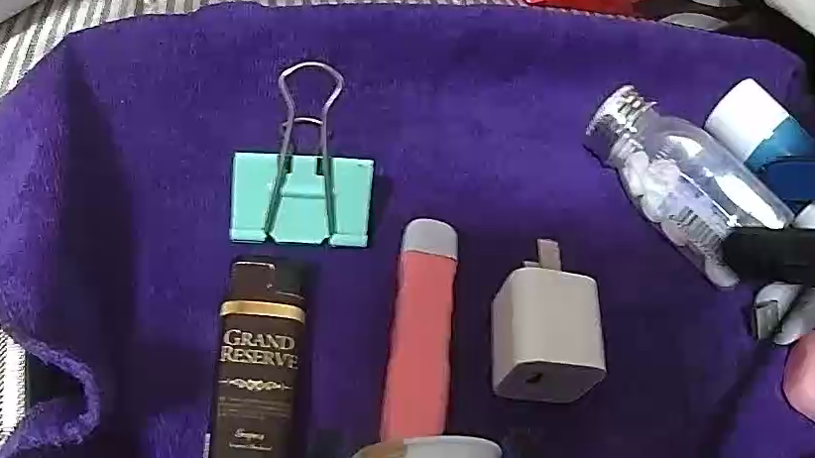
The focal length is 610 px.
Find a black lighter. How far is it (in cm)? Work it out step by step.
Position in the image: (253, 387)
Edges: (214, 400), (297, 408)
Apparent size = sqrt((297 - 214)^2 + (408 - 400)^2) = 83 px
Physical size: about 2.1 cm
Depth = focal length * physical size / apparent size = 610 * 2.1 / 83 = 15.4 cm
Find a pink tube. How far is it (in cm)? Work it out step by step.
Position in the image: (418, 326)
Edges: (391, 329), (451, 335)
Apparent size = sqrt((451 - 391)^2 + (335 - 329)^2) = 60 px
Physical size: about 1.6 cm
Depth = focal length * physical size / apparent size = 610 * 1.6 / 60 = 16.3 cm
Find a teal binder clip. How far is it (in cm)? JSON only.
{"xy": [301, 197], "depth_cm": 17.6}
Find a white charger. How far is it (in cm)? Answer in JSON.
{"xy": [547, 322], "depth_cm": 15.7}
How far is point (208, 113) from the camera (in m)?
0.19
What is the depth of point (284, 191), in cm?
17.4
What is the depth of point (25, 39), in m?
0.21
